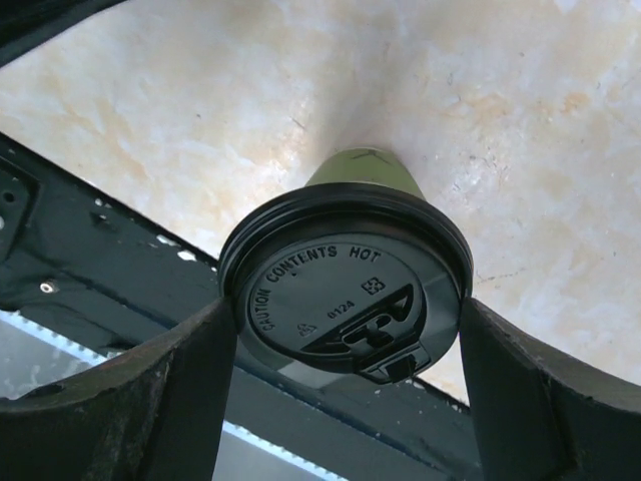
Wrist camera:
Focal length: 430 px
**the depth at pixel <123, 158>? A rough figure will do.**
approx. 28cm

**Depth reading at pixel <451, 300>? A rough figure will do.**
approx. 14cm

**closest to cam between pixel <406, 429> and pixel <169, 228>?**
pixel <169, 228>

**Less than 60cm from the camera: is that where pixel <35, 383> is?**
yes

